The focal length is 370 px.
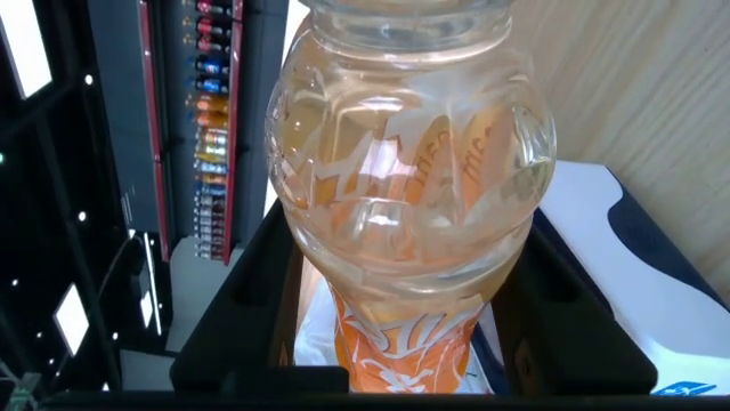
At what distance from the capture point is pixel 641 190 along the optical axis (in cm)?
17.9

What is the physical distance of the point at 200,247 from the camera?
7.048ft

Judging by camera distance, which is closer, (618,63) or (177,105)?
(618,63)

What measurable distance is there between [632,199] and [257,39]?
170.2 cm

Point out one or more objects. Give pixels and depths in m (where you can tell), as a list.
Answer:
- scanner (639, 274): 0.139 m
- bottle (415, 228)

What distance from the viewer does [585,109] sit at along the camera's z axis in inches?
8.33

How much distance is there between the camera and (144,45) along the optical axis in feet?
4.941

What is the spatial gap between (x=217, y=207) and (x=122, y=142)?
540 mm

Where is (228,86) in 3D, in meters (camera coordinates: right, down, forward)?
(-0.584, -0.525, 1.651)

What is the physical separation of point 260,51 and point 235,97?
229 mm

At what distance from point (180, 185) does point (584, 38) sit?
2.050m

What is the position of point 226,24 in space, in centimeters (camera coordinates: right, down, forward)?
(-54.5, -73.2, 151.3)

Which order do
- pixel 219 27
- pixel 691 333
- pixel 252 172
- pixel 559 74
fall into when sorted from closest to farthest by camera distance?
pixel 691 333 → pixel 559 74 → pixel 219 27 → pixel 252 172

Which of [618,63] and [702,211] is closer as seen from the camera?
[702,211]

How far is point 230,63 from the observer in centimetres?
159.5

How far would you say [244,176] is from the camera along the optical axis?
6.688 feet

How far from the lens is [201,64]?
160.6 centimetres

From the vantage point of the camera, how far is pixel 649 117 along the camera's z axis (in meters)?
0.175
